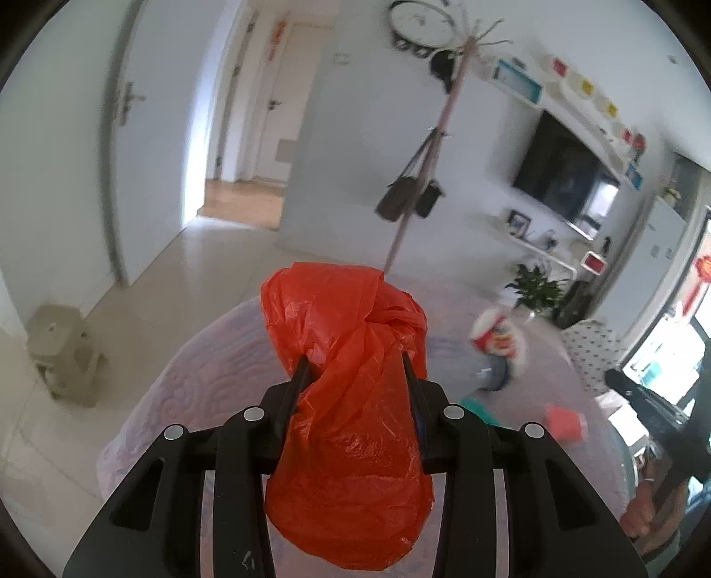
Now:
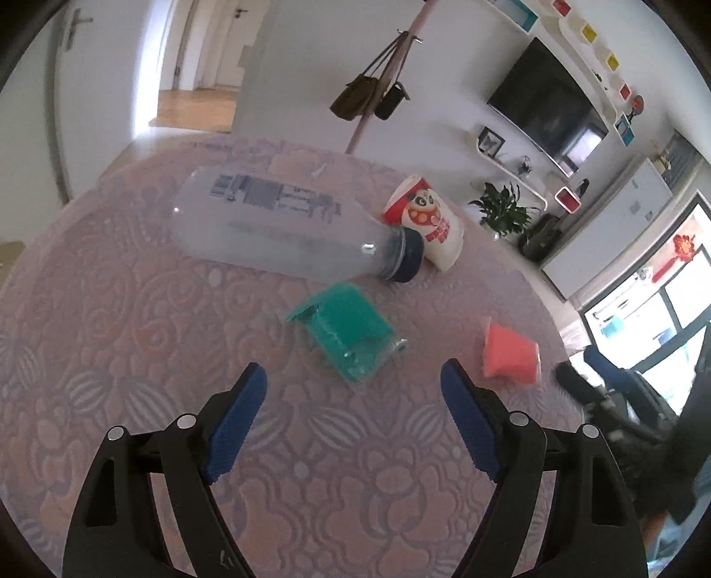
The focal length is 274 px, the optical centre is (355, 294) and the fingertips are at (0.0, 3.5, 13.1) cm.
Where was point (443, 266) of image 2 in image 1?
[518, 373]
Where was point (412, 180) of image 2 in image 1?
[494, 316]
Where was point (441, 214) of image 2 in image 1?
[513, 337]
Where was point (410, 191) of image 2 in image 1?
[493, 326]
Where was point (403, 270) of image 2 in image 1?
[498, 384]
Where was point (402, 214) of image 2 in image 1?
[487, 342]
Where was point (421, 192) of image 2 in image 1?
[500, 325]
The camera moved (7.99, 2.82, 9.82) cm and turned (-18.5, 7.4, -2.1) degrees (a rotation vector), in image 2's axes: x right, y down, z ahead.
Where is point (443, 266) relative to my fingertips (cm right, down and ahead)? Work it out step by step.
In image 1: (518, 373)
Lens distortion: too large to triangulate
Depth ~ 21.8 cm
Right of the camera ~ 7.3 cm
Down from the camera ~ -2.3 cm
From the fingertips = (right, down, depth) - fingertips = (7.3, -2.3, 21.8) - (0.0, 3.5, 13.1) = (7.3, -5.8, 8.7) cm
Is that point where the fingertips would close? no
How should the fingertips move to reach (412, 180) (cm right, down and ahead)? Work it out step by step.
In image 1: (494, 316)
Lens distortion: too large to triangulate
Depth ~ 22.1 cm
Right of the camera ~ 4.9 cm
Down from the camera ~ -9.9 cm
From the fingertips = (right, down, depth) - fingertips = (4.9, -9.9, 22.1) - (0.0, 3.5, 13.1) = (4.9, -13.4, 9.0) cm
Is that point where the fingertips would close? no
